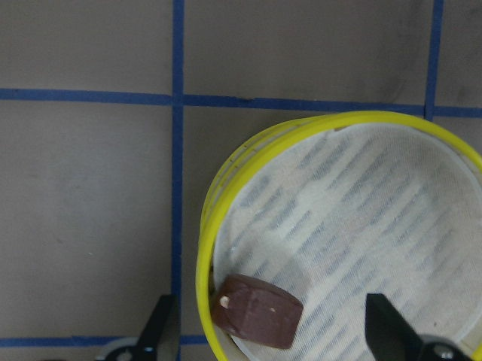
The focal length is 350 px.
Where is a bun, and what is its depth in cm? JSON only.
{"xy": [255, 310], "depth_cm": 22.2}
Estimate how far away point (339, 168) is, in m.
0.256
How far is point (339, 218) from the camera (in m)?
0.262
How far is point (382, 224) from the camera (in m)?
0.265
